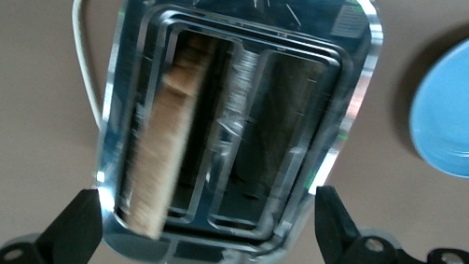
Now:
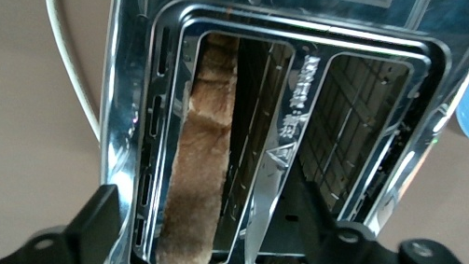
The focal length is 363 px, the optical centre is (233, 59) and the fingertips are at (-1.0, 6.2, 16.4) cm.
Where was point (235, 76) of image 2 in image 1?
[202, 67]
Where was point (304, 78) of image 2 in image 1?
[247, 67]
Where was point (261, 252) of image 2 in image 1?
[219, 215]
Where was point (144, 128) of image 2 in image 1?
[133, 92]
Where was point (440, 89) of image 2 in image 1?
[342, 82]
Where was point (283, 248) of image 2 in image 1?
[238, 215]
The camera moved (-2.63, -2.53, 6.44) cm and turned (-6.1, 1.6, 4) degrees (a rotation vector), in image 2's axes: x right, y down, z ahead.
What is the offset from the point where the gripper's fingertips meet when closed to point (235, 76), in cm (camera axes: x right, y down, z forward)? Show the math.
In image 1: (202, 67)
Lens distortion: small
Without the rotation = (202, 67) rotated by (6.1, -1.6, -4) degrees = (191, 31)
Parallax in y = 31 − 76 = -45 px
Pixels from centre = 31 − 59 = -28 px
Depth = (focal length × move down − pixels from centre × move ahead) / parallax = (363 × (-2.53) − (-28) × 6.44) / (-45) = (-918.39 − (-180.32)) / (-45) = -738.07 / (-45) = 16.4 cm
Right of the camera = (x − centre x) × depth / focal length = (235 − 233) × 16.4 / 363 = 0.1 cm
Down from the camera = (y − centre y) × depth / focal length = (76 − 59) × 16.4 / 363 = 0.8 cm
From the fingertips = (right, down, depth) − fingertips = (0.1, 0.8, 16.4) − (-1.0, 6.2, 16.4) = (1.1, -5.4, 0.0) cm
Would the fingertips close on that exact spot? no
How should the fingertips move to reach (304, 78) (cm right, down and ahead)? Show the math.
In image 1: (247, 67)
Lens distortion: small
Without the rotation = (247, 67) rotated by (6.1, -1.6, -4) degrees = (236, 28)
Parallax in x = 236 − 304 = -68 px
Pixels from centre = 236 − 233 = 3 px
Depth = (focal length × move right − pixels from centre × move ahead) / parallax = (363 × (-2.63) − 3 × 6.44) / (-68) = (-954.69 − 19.32) / (-68) = -974.01 / (-68) = 14.3 cm
Right of the camera = (x − centre x) × depth / focal length = (304 − 233) × 14.3 / 363 = 2.8 cm
Down from the camera = (y − centre y) × depth / focal length = (78 − 59) × 14.3 / 363 = 0.7 cm
From the fingertips = (right, down, depth) − fingertips = (2.8, 0.7, 14.3) − (-1.0, 6.2, 16.4) = (3.8, -5.5, -2.1) cm
Would the fingertips close on that exact spot? no
